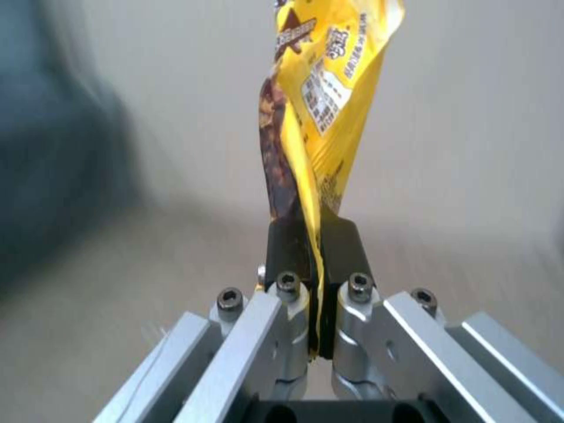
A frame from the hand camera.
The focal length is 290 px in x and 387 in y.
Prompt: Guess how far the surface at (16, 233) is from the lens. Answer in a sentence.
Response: In camera coordinates, the surface at (16, 233) has a depth of 59.3 cm.

